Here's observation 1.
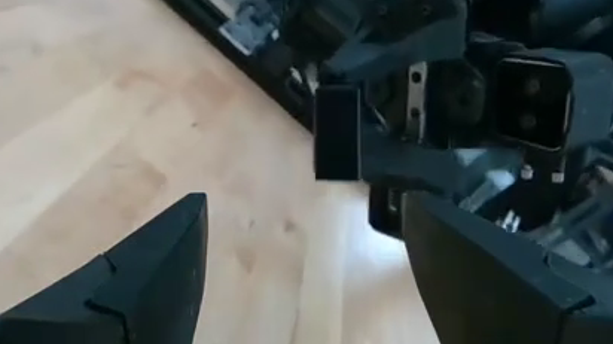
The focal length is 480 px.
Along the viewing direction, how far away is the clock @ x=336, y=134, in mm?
172
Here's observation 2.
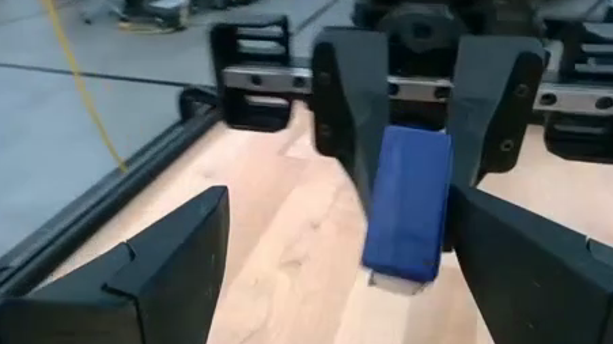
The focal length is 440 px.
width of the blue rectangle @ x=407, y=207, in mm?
17
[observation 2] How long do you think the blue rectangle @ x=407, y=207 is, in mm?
34
